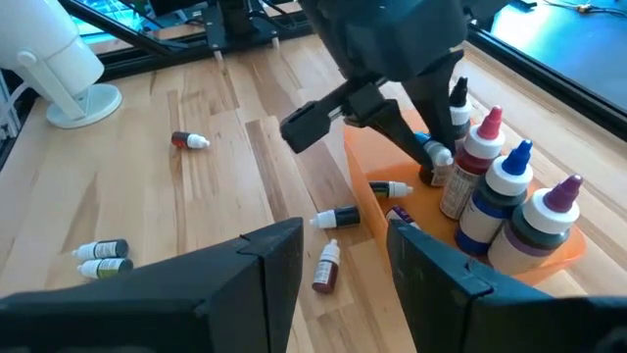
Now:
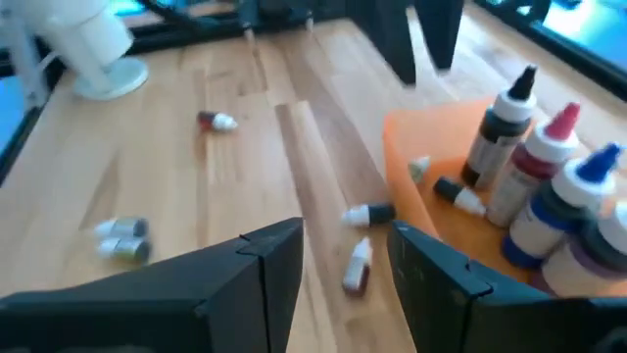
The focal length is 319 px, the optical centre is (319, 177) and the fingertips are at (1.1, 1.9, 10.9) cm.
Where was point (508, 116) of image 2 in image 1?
[452, 120]
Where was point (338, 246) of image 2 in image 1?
[309, 249]
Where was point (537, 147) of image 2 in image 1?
[473, 147]
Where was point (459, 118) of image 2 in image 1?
[413, 124]
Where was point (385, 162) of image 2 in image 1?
[349, 169]
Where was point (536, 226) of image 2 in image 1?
[478, 215]
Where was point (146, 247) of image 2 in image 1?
[127, 266]
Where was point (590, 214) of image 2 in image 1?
[516, 201]
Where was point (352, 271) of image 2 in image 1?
[322, 270]
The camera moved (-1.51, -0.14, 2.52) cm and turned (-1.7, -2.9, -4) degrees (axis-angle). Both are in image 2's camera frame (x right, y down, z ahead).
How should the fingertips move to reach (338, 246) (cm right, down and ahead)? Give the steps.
In image 1: (309, 249)
Lens distortion: small
With the camera's turn undone = (309, 249) rotated by (1.7, 2.9, 4) degrees = (321, 239)
Shift in x = 321 − 338 = -17 px
Pixels from centre = 321 − 319 = 2 px
Depth = (focal length × move right − pixels from centre × move ahead) / shift = (319 × (-1.51) − 2 × 2.52) / (-17) = (-481.69 − 5.04) / (-17) = -486.73 / (-17) = 28.6 cm
Right of the camera = (x − centre x) × depth / focal length = (338 − 319) × 28.6 / 319 = 1.7 cm
Down from the camera = (y − centre y) × depth / focal length = (246 − 177) × 28.6 / 319 = 6.2 cm
Offset = (right, down, depth) − fingertips = (1.7, 6.2, 28.6) − (1.1, 1.9, 10.9) = (0.6, 4.3, 17.7) cm
Would closing now pinch that exact spot? no
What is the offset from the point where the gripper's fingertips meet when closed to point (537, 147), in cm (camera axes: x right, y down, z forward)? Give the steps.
In image 1: (473, 147)
Lens distortion: small
With the camera's turn undone = (473, 147) rotated by (1.7, 2.9, 4) degrees = (496, 148)
Shift in x = 496 − 537 = -41 px
Pixels from centre = 496 − 319 = 177 px
Depth = (focal length × move right − pixels from centre × move ahead) / shift = (319 × (-1.51) − 177 × 2.52) / (-41) = (-481.69 − 446.04) / (-41) = -927.73 / (-41) = 22.6 cm
Right of the camera ≈ 15.7 cm
Down from the camera ≈ -2.2 cm
Offset = (right, down, depth) − fingertips = (15.7, -2.2, 22.6) − (1.1, 1.9, 10.9) = (14.6, -4.1, 11.7) cm
Would closing now pinch that exact spot? no
